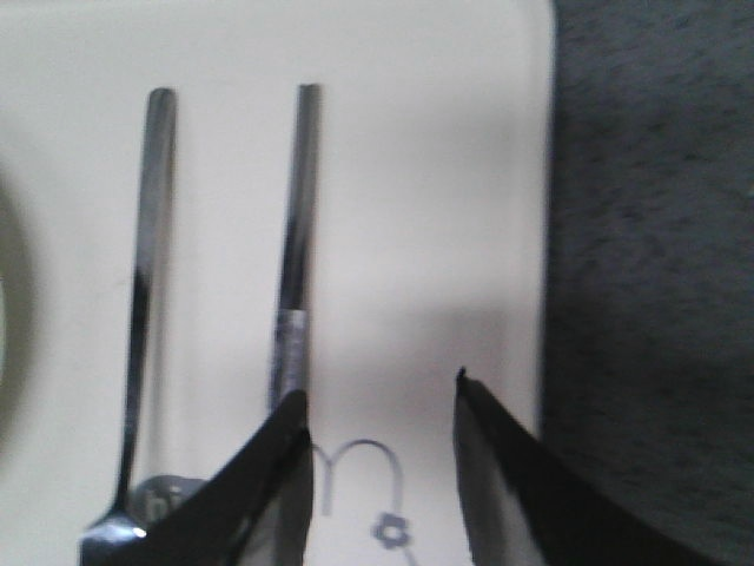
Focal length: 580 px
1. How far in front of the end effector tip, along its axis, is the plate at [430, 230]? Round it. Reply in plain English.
The approach-axis offset between the TCP and the plate at [430, 230] is 8 centimeters.
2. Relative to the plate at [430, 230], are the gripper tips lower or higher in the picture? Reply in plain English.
The gripper tips are lower in the picture.
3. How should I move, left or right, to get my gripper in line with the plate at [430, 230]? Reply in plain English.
With the gripper as reference, the plate at [430, 230] sits to the right.
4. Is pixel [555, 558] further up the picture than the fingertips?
No.
